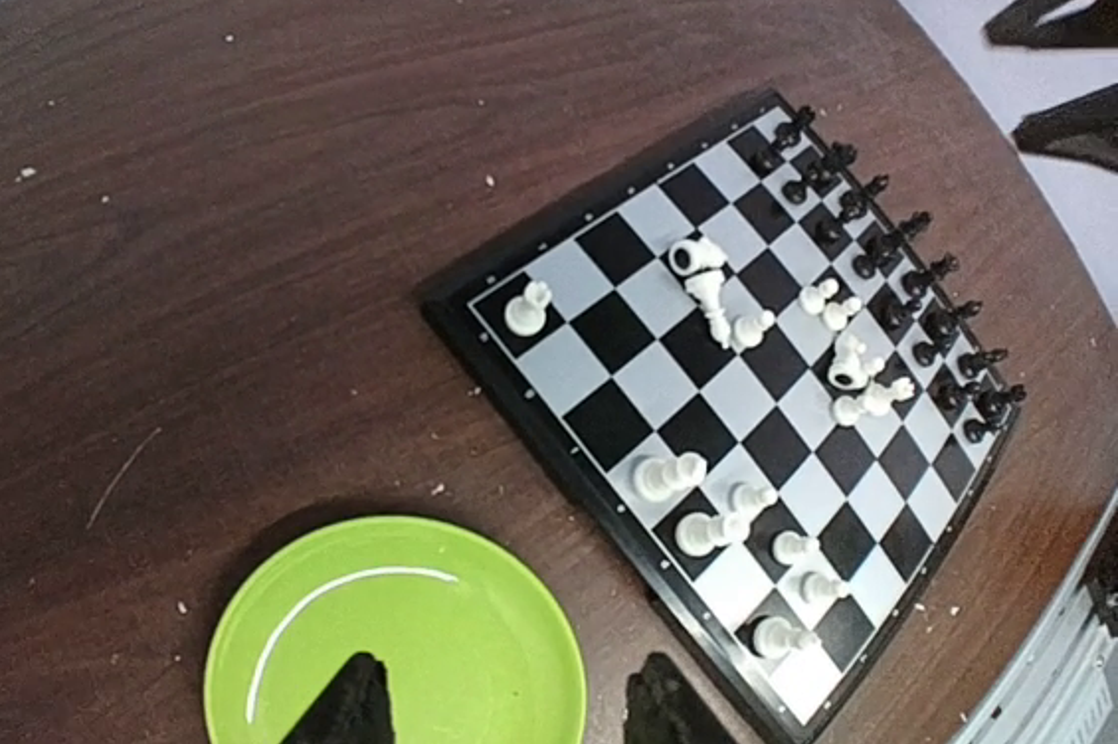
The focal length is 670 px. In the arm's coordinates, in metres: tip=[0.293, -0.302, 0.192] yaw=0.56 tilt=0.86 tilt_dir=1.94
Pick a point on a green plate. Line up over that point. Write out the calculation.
Green plate: at (473, 642)
Spot straight below the gripper: (414, 637)
Offset right in the picture ≈ 0.024 m
Offset up in the picture ≈ -0.001 m
Picture right, in the arm's axes = (cos(yaw), sin(yaw)) = (cos(0.56), sin(0.56)) = (0.847, 0.531)
Picture up, in the arm's axes = (-sin(yaw), cos(yaw)) = (-0.531, 0.847)
Move = offset right * picture right + offset up * picture up = 0.024 * (0.847, 0.531) + (-0.001) * (-0.531, 0.847) = (0.021, 0.012) m
Target = tip + move = (0.293, -0.302) + (0.021, 0.012) = (0.314, -0.290) m
Distance to move = sqrt(0.021^2 + 0.012^2) = 0.024 m
Lined up to begin with (within 0.02 m)? 0.024 >= 0.02, so no
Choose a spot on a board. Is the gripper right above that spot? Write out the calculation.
Board: at (624, 380)
Spot straight below the gripper: (414, 637)
Offset right in the picture ≈ 0.089 m
Offset up in the picture ≈ 0.113 m
Picture right, in the arm's axes = (cos(yaw), sin(yaw)) = (cos(0.56), sin(0.56)) = (0.847, 0.531)
Picture up, in the arm's axes = (-sin(yaw), cos(yaw)) = (-0.531, 0.847)
Move = offset right * picture right + offset up * picture up = 0.089 * (0.847, 0.531) + 0.113 * (-0.531, 0.847) = (0.015, 0.143) m
Target = tip + move = (0.293, -0.302) + (0.015, 0.143) = (0.308, -0.159) m
Distance to move = sqrt(0.015^2 + 0.143^2) = 0.144 m
Lined up (within 0.02 m)? 0.144 >= 0.02, so no
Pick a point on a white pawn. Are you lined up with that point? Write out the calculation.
White pawn: at (527, 309)
Spot straight below the gripper: (414, 637)
Offset right in the picture ≈ 0.040 m
Offset up in the picture ≈ 0.138 m
Picture right, in the arm's axes = (cos(yaw), sin(yaw)) = (cos(0.56), sin(0.56)) = (0.847, 0.531)
Picture up, in the arm's axes = (-sin(yaw), cos(yaw)) = (-0.531, 0.847)
Move = offset right * picture right + offset up * picture up = 0.040 * (0.847, 0.531) + 0.138 * (-0.531, 0.847) = (-0.039, 0.138) m
Target = tip + move = (0.293, -0.302) + (-0.039, 0.138) = (0.254, -0.164) m
Distance to move = sqrt((-0.039)^2 + 0.138^2) = 0.143 m
Lined up (within 0.02 m)? 0.143 >= 0.02, so no
